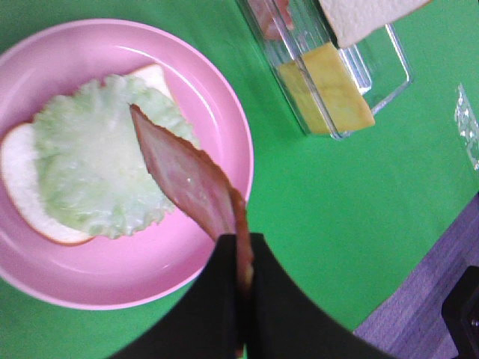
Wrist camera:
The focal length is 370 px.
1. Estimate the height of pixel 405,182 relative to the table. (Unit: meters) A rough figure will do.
0.00
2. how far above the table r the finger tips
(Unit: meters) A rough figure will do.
0.20
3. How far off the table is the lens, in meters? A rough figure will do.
0.30
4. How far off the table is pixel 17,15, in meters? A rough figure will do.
0.00
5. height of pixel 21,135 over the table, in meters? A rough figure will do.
0.02
